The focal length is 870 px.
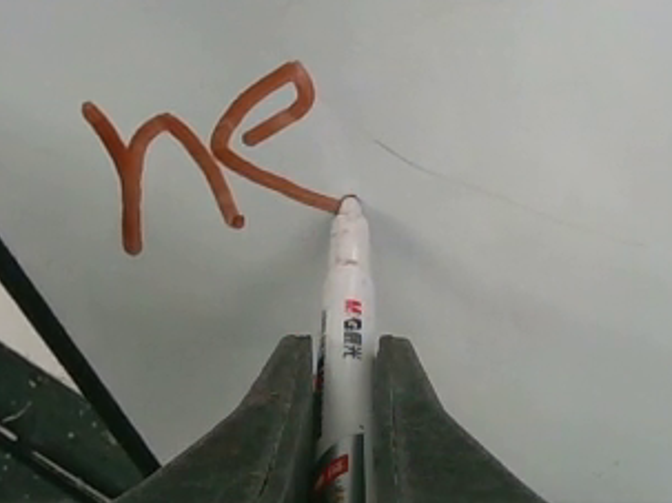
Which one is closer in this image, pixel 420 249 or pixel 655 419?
pixel 420 249

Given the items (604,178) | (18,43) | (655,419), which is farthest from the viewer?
(655,419)

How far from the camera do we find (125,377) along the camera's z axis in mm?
198

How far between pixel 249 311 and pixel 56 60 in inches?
2.60

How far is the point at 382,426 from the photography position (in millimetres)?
102

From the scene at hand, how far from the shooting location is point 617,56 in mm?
160

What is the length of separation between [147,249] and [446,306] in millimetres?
67

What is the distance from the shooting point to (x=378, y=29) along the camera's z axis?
15.3 centimetres

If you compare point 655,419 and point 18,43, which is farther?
point 655,419

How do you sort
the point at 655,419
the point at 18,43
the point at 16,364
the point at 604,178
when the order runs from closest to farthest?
1. the point at 18,43
2. the point at 604,178
3. the point at 655,419
4. the point at 16,364

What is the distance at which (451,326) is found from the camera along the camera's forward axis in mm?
199

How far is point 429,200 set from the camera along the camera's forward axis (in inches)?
6.93

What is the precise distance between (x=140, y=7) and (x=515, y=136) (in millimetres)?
73

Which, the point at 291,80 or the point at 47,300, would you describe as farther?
the point at 47,300

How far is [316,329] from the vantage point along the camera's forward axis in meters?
0.194

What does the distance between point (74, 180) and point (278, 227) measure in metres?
0.040

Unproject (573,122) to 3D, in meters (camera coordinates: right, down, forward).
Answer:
(0.047, -0.025, 0.168)

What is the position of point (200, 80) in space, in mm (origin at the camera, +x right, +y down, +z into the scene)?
(-24, -30, 155)

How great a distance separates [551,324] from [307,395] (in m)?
0.104

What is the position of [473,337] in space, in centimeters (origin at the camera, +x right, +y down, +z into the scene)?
(3.2, 2.0, 20.3)

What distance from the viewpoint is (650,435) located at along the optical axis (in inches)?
9.15

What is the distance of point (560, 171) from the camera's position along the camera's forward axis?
17.5 cm
